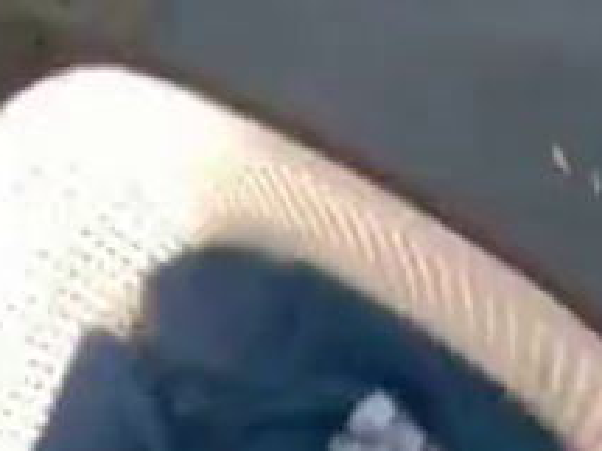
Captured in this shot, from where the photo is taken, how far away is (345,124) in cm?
68.0

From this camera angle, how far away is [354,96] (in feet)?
2.260

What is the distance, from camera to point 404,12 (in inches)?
27.61

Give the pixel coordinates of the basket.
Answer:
[105, 219]

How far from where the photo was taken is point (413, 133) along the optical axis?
26.25 inches

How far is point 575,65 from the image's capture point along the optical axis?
0.652 meters
